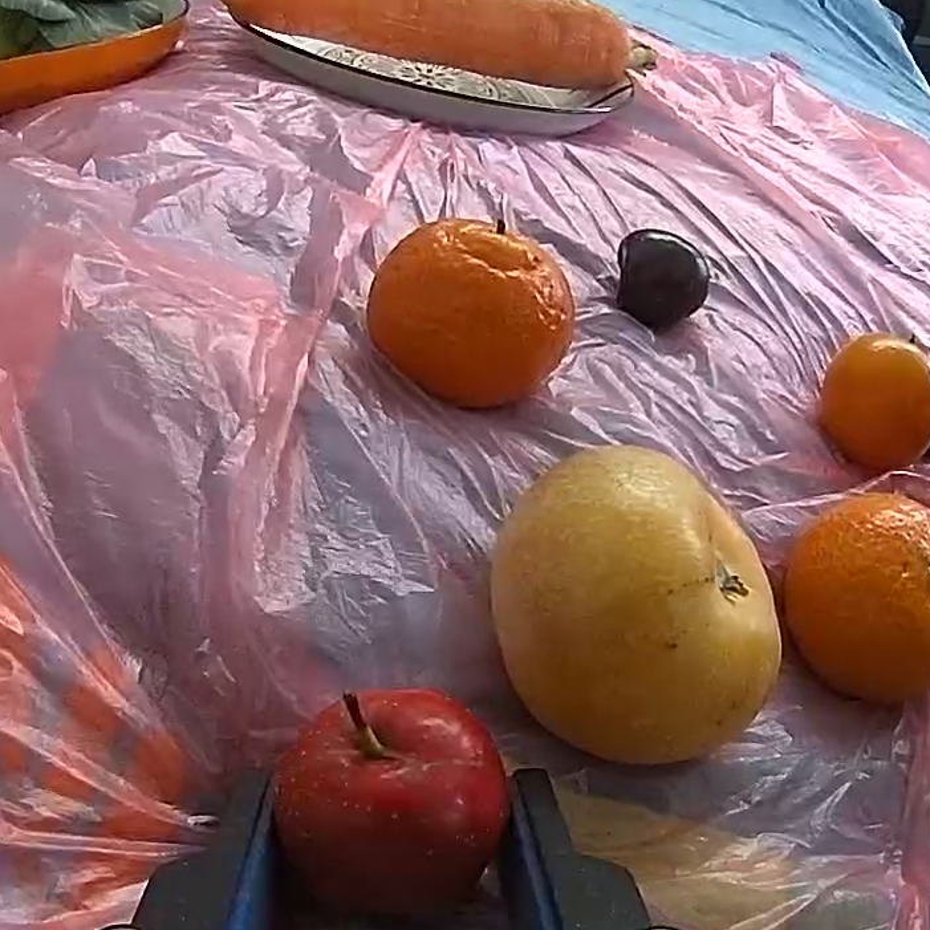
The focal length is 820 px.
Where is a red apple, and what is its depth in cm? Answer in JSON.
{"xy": [392, 788], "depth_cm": 10.0}
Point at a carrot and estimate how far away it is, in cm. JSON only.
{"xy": [495, 28], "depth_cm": 28.8}
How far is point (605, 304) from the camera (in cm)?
21.1
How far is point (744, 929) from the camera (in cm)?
11.3
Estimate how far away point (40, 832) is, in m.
0.10
